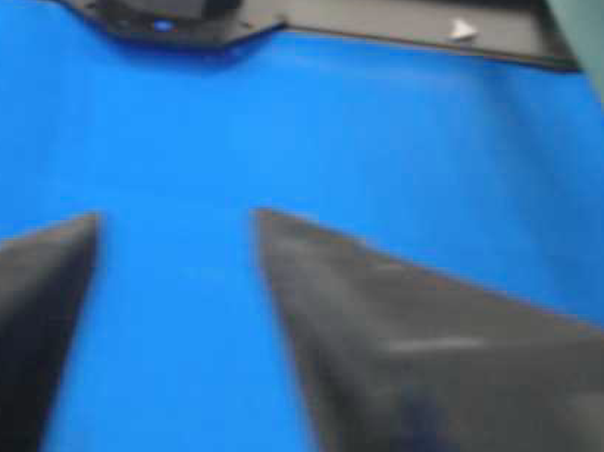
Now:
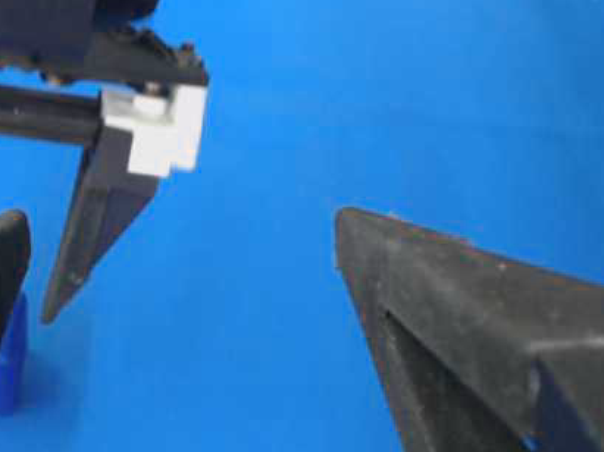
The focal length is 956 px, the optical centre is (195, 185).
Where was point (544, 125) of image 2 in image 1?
[511, 245]
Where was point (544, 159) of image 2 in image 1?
[510, 276]
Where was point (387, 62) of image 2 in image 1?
[364, 185]
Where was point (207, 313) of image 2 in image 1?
[193, 415]
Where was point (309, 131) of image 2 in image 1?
hidden
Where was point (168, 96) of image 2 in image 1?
moved
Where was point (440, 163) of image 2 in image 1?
hidden
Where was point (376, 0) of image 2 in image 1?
[355, 128]
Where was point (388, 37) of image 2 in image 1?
[366, 162]
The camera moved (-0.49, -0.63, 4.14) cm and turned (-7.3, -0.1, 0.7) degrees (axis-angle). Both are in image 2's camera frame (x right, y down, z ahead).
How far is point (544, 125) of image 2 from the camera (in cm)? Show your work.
Match in image 1: (511, 245)
Lens distortion: small
With the camera's turn undone = (511, 245) rotated by (7.3, 0.1, -0.7) degrees = (513, 119)
Parallax in x = 513 - 544 = -31 px
Pixels from centre = 513 - 195 = 318 px
Depth = (focal length × move right - pixels from centre × move ahead) / parallax = (956 × (-0.49) - 318 × 4.14) / (-31) = (-468.44 - 1316.52) / (-31) = -1784.96 / (-31) = 57.6 cm
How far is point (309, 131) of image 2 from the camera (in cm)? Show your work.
Match in image 1: hidden, so can't triangulate
Depth by eye ≈ 55.1 cm
